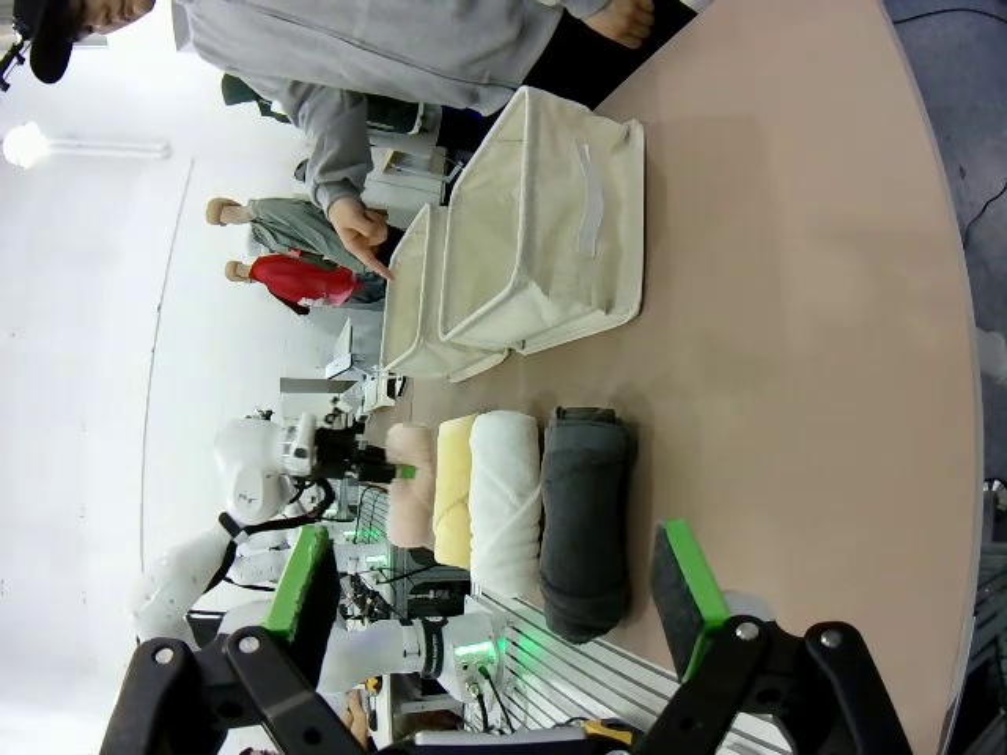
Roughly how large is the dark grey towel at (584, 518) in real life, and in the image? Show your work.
Actual size ≈ 21.0 cm
Endpoints: (583, 641), (586, 409)
Apparent size = √((586 − 583)² + (641 − 409)²) = 232 px
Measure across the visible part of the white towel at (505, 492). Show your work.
Actual size ≈ 21.2 cm
Endpoints: (505, 412), (505, 595)
Apparent size = 595 − 412 = 183 px
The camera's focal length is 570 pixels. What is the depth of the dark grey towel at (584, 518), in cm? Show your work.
Depth = focal length × actual size / apparent size = 570 × 21.0 / 232 = 51.6 cm
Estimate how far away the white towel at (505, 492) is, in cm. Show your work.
Depth = focal length × actual size / apparent size = 570 × 21.2 / 183 = 66.0 cm
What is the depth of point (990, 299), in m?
0.851
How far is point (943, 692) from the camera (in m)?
0.209
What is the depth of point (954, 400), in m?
0.239
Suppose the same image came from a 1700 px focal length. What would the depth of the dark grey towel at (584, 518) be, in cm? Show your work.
Depth = focal length × actual size / apparent size = 1700 × 21.0 / 232 = 153.9 cm
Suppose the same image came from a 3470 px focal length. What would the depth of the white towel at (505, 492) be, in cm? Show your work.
Depth = focal length × actual size / apparent size = 3470 × 21.2 / 183 = 402.0 cm
